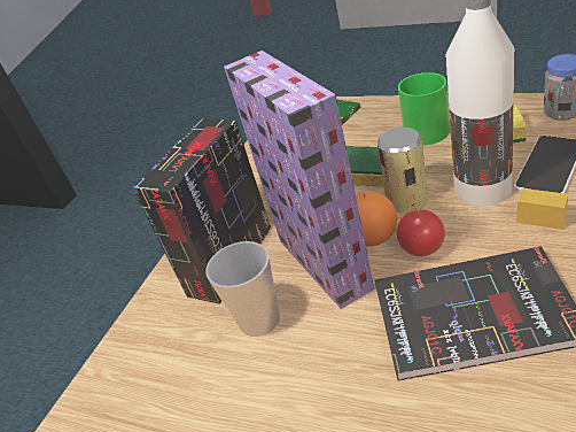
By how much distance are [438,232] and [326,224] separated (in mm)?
186

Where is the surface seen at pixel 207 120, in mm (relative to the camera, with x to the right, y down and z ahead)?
(-118, -140, 843)

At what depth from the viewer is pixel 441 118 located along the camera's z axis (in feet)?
3.298

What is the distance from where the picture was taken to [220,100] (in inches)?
111.84

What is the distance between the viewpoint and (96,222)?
7.388ft

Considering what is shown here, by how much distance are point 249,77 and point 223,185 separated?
180 mm

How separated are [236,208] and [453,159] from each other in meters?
0.335

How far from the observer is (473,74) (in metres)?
0.739

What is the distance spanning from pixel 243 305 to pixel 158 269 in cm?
26.0

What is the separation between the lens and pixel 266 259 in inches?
28.57

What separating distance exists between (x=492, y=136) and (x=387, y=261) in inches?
9.04

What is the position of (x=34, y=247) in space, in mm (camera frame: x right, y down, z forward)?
(-956, 119, 2215)

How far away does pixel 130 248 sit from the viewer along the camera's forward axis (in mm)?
2070

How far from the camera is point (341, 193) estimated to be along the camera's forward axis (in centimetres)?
67.9

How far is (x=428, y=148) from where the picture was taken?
3.351 feet

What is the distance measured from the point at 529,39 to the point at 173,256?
2.365 m

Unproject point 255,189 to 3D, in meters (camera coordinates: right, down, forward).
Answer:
(-0.050, -0.042, 0.891)

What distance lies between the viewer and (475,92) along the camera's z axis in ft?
2.475
